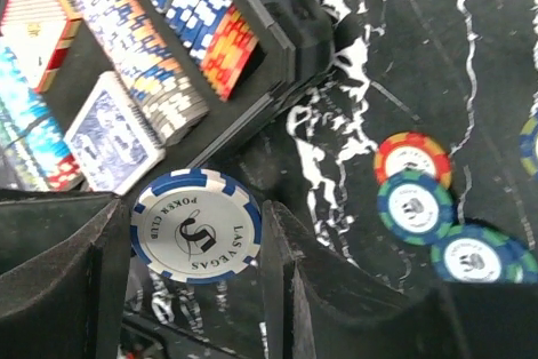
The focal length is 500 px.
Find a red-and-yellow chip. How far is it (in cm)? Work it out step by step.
Position in the image: (411, 151)
Opposite edges: (376, 156), (450, 161)
Apparent span = √((450 − 376)² + (161 − 156)²) = 74 px
Real span ≈ 3.7 cm
Depth = focal length × real span / apparent span = 500 × 3.7 / 74 = 25.0 cm
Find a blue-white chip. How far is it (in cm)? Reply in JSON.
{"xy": [195, 216], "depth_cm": 14.4}
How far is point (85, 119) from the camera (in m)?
0.349
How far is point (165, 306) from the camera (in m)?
0.476
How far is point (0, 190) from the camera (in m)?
0.212
